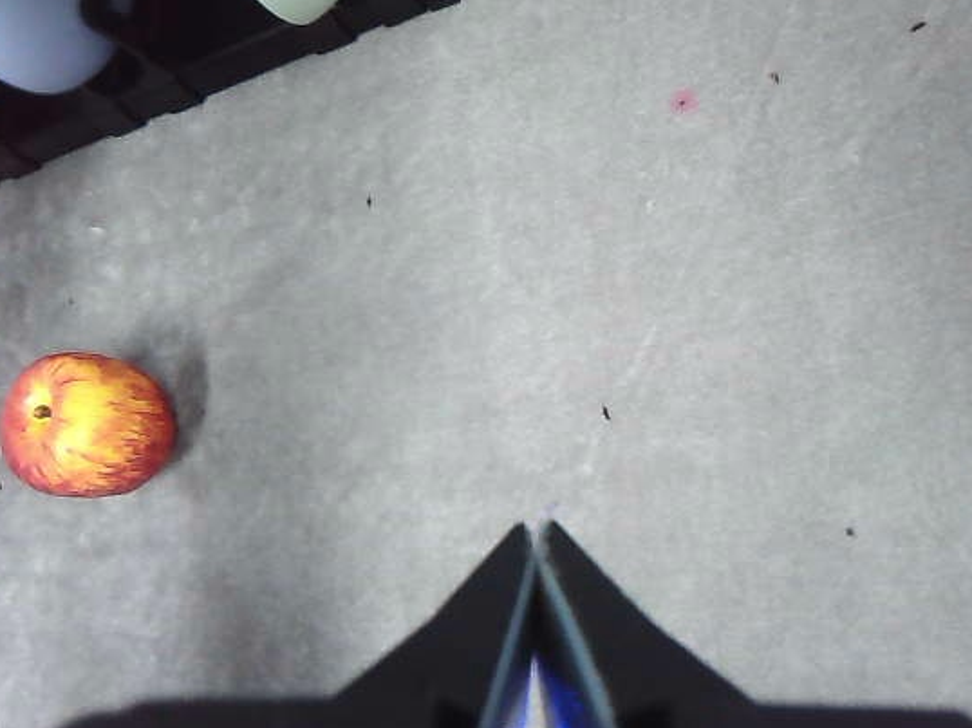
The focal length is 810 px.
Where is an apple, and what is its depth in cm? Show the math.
Pixel: (87, 425)
Edges: (88, 353), (88, 497)
Size in pixels = 497 - 353 = 144 px
Physical size ≈ 7.0 cm
Depth = focal length × physical size / size in pixels = 810 × 7.0 / 144 = 39.4 cm
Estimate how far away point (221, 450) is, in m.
0.422
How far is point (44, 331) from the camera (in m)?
0.492
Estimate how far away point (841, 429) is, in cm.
29.7
